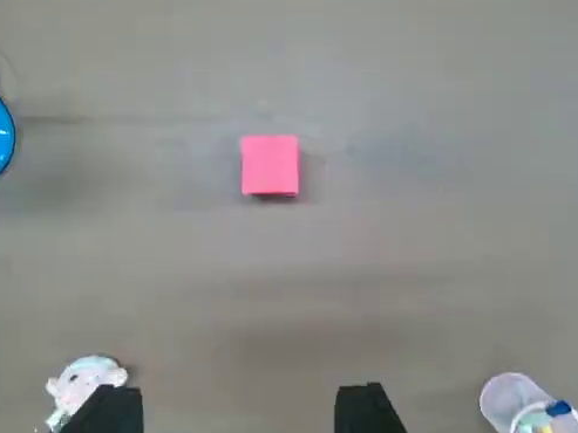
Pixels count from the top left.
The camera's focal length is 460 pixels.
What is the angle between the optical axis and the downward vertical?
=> 3 degrees
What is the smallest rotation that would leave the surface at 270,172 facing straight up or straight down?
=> 2 degrees
